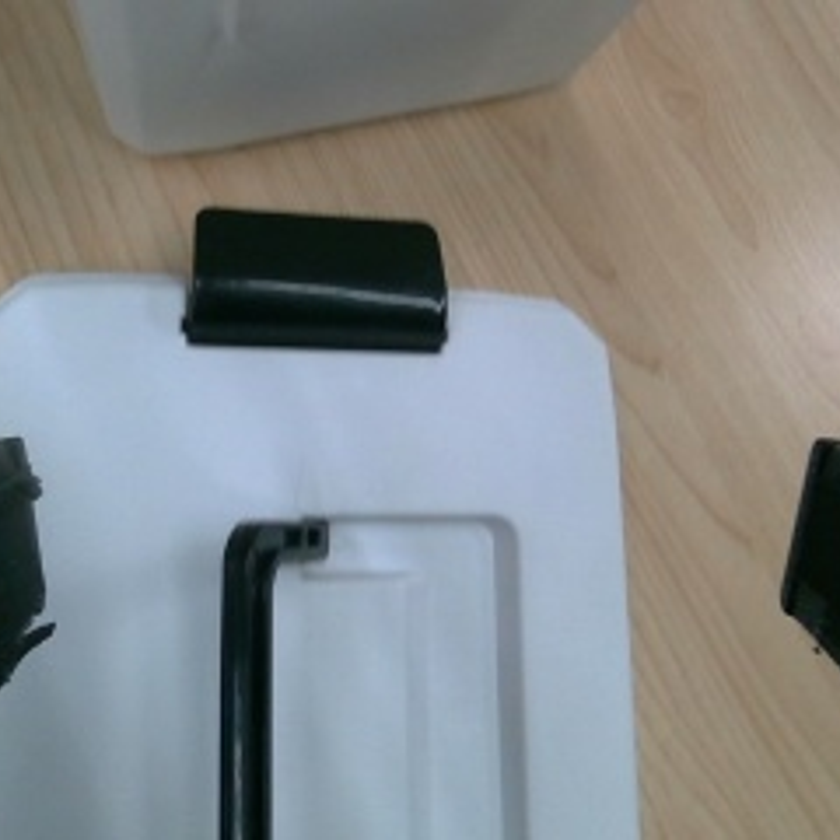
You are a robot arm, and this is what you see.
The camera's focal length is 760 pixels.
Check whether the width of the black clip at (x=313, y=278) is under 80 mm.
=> yes
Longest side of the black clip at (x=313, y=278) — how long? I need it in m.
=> 0.067 m
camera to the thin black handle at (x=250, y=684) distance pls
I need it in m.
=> 0.183 m
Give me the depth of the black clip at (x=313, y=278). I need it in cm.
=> 19.8 cm
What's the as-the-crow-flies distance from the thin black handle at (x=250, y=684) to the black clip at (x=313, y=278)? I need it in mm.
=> 103 mm
